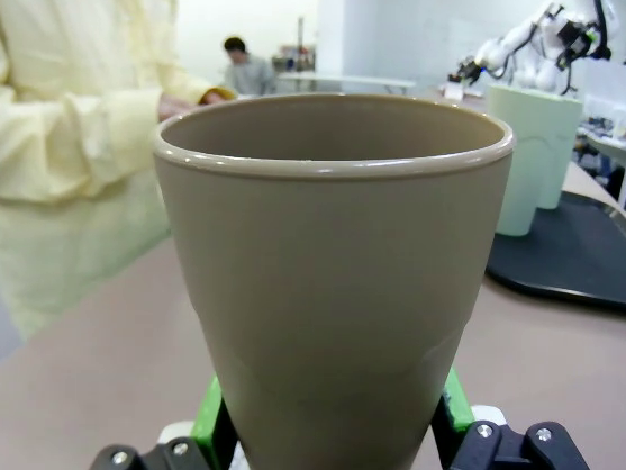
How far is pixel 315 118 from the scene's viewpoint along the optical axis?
0.135 meters

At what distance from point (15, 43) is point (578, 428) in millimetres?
643

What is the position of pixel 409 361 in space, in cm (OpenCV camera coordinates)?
(2.2, 2.8, 8.8)

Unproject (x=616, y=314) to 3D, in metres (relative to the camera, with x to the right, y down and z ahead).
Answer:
(0.289, 0.072, 0.308)

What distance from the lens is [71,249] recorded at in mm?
466

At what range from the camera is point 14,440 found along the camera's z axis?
144mm

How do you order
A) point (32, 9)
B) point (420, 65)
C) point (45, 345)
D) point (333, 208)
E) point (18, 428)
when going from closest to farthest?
point (333, 208), point (18, 428), point (45, 345), point (32, 9), point (420, 65)

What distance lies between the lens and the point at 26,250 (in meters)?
0.435

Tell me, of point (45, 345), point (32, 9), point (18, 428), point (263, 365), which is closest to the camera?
point (263, 365)

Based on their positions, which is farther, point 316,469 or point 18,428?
point 18,428

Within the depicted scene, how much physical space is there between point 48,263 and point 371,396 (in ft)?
1.672

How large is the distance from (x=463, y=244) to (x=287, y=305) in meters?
0.036

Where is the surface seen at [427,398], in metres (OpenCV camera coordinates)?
(0.032, 0.045, 0.103)

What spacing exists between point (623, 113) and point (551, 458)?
2.456 m

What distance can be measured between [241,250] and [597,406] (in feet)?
0.865

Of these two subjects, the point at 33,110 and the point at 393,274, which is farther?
the point at 33,110

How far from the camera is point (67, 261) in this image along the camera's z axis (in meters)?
0.467

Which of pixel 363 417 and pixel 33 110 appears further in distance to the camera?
pixel 33 110

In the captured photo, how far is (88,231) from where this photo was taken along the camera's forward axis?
18.57 inches

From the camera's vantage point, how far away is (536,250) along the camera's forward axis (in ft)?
1.350

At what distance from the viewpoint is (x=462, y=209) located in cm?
7.1

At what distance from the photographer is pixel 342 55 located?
132.96 inches

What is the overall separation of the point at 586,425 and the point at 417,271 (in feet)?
0.717
